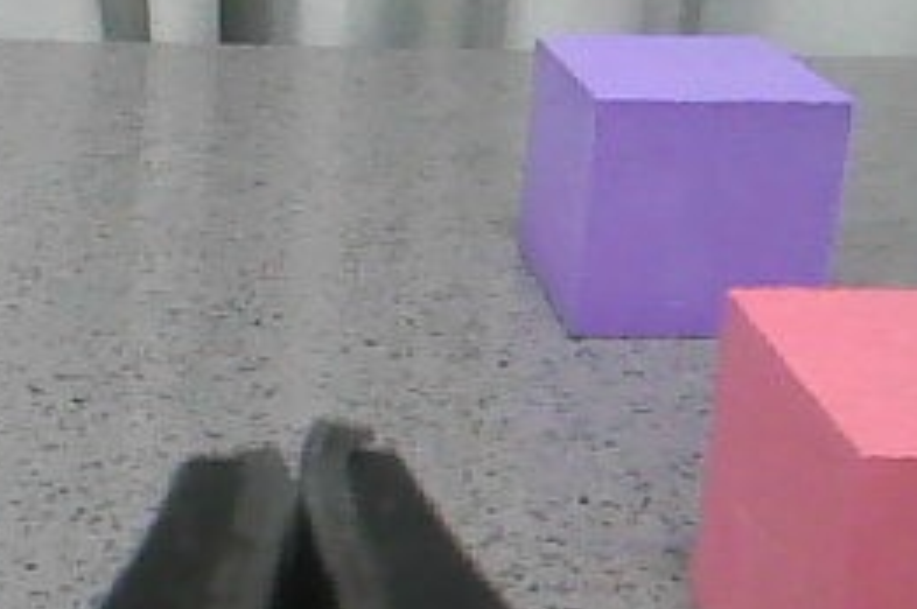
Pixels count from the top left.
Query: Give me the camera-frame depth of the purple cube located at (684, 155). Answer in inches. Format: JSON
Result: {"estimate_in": 15.6}
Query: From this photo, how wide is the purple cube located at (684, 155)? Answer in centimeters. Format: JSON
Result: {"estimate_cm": 8.2}
